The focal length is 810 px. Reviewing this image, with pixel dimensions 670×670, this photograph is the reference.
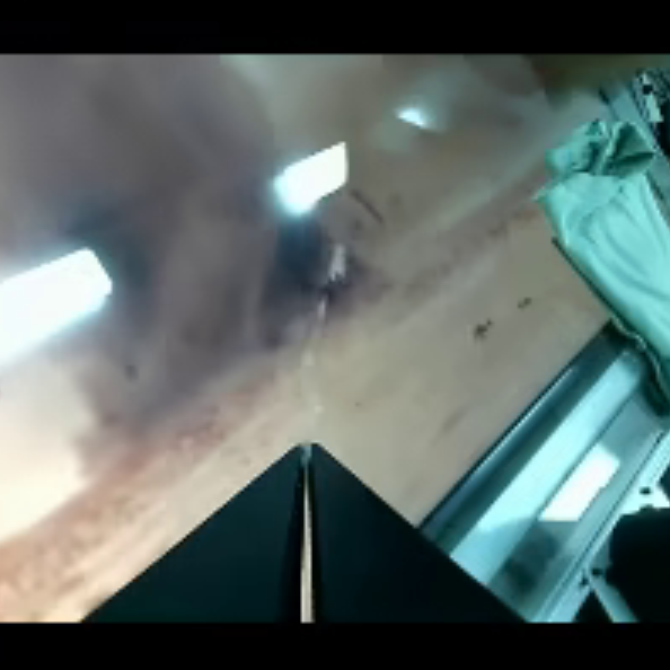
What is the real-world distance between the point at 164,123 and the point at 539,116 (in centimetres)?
51.1

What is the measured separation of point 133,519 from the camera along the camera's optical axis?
19.77 inches

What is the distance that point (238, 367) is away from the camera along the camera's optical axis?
0.588 meters

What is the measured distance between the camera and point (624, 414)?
861 millimetres

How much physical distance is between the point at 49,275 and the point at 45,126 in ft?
0.361

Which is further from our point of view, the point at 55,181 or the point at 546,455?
the point at 546,455

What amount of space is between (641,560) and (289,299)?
384 mm

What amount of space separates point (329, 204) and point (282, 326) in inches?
5.18

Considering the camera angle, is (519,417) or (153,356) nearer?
(153,356)

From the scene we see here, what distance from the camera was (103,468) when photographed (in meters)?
0.501

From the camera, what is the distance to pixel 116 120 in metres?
0.587

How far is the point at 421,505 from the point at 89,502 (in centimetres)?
28.5

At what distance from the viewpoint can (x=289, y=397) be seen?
0.609 m

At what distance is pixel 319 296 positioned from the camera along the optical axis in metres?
0.660

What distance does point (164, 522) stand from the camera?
514mm

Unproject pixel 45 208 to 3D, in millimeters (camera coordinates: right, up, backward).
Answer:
(-191, 84, -530)

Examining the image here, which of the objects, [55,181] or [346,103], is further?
[346,103]

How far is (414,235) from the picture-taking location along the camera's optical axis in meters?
0.754

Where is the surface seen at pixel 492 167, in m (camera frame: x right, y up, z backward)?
(0.165, 0.176, -0.863)

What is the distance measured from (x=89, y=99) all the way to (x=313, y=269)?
213mm

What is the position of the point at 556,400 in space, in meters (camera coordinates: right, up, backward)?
(0.220, -0.066, -0.815)
